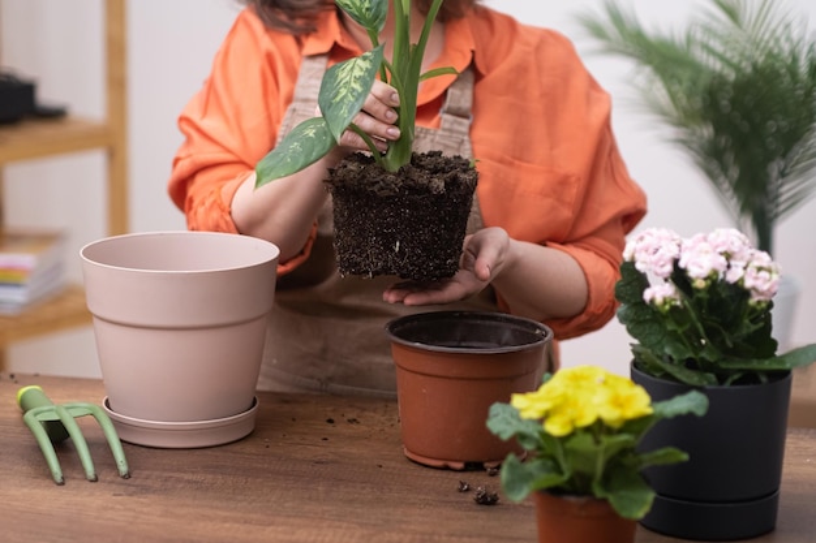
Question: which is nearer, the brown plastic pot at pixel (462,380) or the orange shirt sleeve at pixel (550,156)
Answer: the brown plastic pot

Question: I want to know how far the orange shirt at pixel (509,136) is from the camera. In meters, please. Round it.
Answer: roughly 1.9 meters

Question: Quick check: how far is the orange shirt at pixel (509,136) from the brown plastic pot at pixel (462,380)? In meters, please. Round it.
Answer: roughly 0.5 meters

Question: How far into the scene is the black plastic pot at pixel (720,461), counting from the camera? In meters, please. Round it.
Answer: roughly 1.4 meters

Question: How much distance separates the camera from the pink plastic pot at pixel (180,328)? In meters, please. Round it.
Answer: roughly 1.5 meters

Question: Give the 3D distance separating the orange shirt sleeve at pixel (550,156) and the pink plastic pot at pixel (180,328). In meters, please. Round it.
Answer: roughly 0.5 meters

